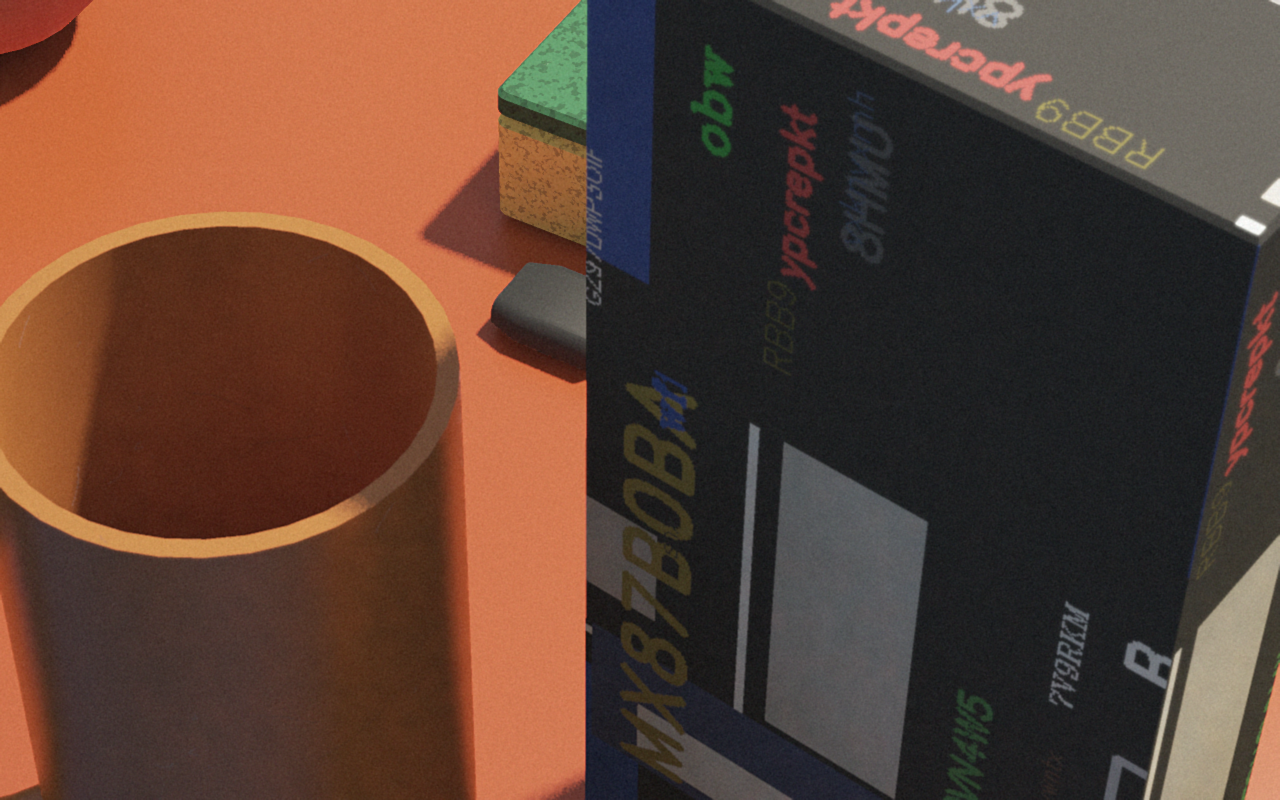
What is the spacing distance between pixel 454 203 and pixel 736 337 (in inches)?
8.62

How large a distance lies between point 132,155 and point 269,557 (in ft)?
0.798

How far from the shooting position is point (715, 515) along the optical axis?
41.4 centimetres

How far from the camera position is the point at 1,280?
0.581m

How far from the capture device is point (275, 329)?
0.437 metres

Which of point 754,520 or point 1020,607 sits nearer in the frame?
point 1020,607

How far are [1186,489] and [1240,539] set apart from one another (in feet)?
0.074

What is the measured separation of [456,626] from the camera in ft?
1.394

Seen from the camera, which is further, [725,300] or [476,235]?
[476,235]

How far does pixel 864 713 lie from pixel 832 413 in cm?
5.4

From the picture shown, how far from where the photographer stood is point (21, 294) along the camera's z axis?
16.25 inches

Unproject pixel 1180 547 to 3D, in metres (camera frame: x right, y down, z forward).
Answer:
(0.064, 0.017, 0.357)

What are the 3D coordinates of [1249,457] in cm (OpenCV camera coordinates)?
(7.2, 0.7, 35.6)

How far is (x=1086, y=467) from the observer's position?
35.9 cm

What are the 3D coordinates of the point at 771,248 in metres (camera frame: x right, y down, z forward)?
(0.016, -0.019, 0.374)

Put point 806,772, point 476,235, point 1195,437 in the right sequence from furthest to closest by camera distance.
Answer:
point 476,235
point 806,772
point 1195,437

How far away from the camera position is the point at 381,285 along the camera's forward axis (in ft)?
1.376

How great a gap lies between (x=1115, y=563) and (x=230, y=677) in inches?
4.56

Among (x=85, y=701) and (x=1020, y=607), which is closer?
(x=1020, y=607)

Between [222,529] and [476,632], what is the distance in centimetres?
6.8

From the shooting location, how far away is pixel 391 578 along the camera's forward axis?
0.398 m

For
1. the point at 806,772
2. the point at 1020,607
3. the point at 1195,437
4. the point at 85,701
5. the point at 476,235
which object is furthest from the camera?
the point at 476,235

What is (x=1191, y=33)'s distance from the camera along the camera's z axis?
34.6 centimetres
